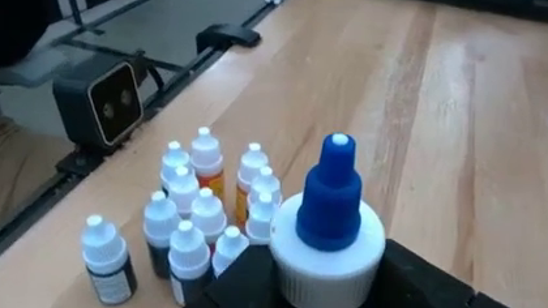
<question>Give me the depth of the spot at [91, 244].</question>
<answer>175 mm.</answer>
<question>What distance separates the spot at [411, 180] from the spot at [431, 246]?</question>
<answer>56 mm.</answer>
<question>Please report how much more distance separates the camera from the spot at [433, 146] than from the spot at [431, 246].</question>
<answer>75 mm.</answer>
